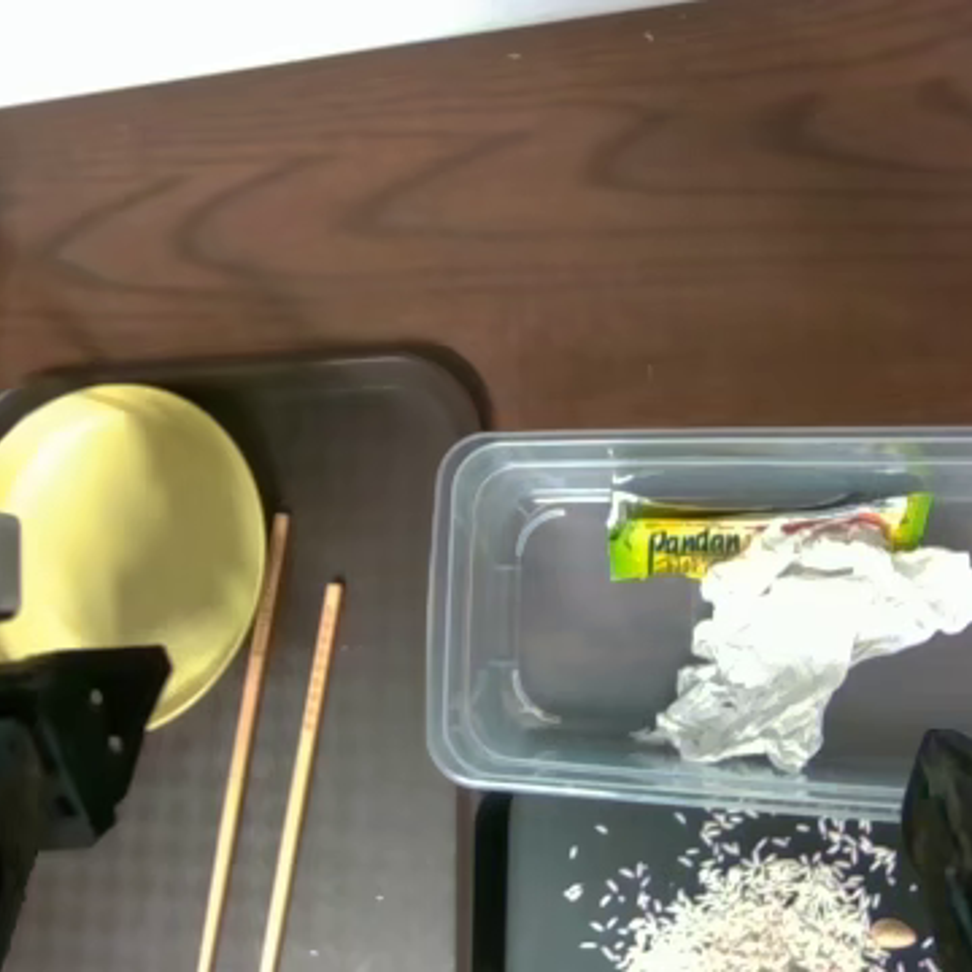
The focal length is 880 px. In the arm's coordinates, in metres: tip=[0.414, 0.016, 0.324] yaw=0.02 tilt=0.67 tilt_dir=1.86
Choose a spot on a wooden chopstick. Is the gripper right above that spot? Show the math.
Wooden chopstick: at (336, 589)
Going straight down, the gripper lands at: (612, 704)
Error right in the image ≈ -0.137 m
Error up in the image ≈ 0.056 m
Image right, in the arm's axes = (cos(yaw), sin(yaw)) = (cos(0.02), sin(0.02)) = (1.000, 0.020)
Image up, in the arm's axes = (-sin(yaw), cos(yaw)) = (-0.020, 1.000)
Move = error right * image right + error up * image up = -0.137 * (1.000, 0.020) + 0.056 * (-0.020, 1.000) = (-0.138, 0.053) m
New position = tip + move = (0.414, 0.016) + (-0.138, 0.053) = (0.276, 0.069) m
Distance to move = sqrt((-0.138)^2 + 0.053^2) = 0.148 m
Lined up (within 0.02 m)? 0.148 >= 0.02, so no
